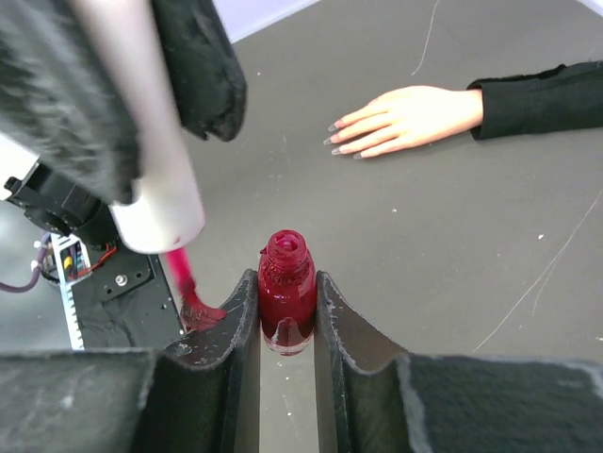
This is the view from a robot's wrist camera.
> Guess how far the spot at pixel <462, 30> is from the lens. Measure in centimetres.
55 cm
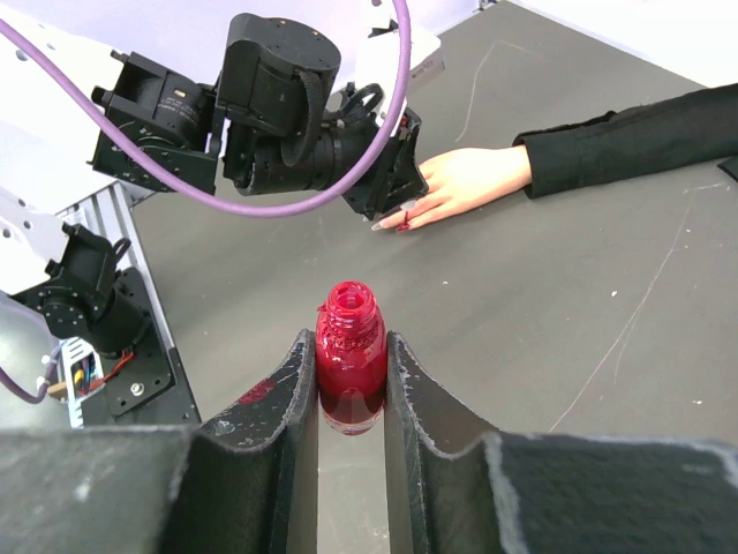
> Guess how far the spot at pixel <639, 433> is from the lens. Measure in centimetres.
36 cm
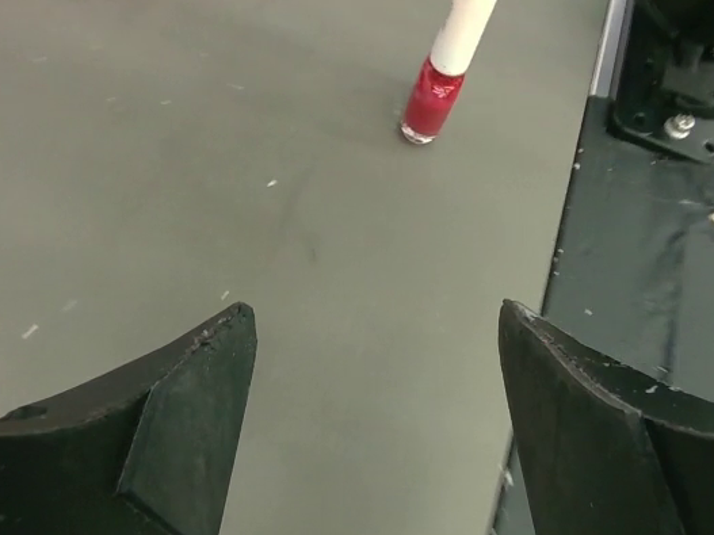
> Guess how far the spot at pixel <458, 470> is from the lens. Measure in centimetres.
21 cm
